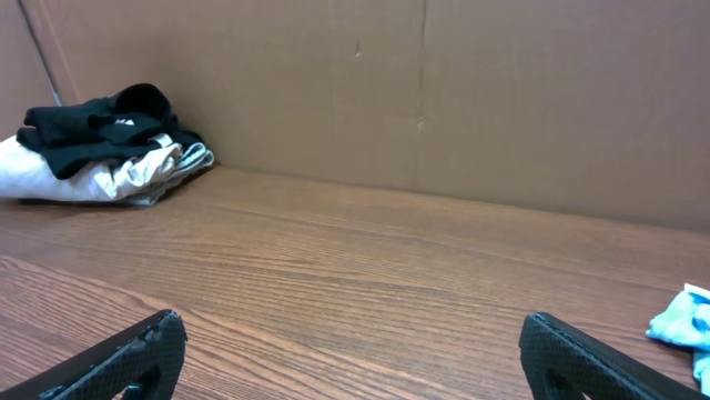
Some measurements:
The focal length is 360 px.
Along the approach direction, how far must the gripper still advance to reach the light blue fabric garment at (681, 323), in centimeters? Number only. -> 17.4
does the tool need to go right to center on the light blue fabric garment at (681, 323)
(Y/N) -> Y
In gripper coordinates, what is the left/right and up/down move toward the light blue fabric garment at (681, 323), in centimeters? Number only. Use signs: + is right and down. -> [29.4, 16.3]
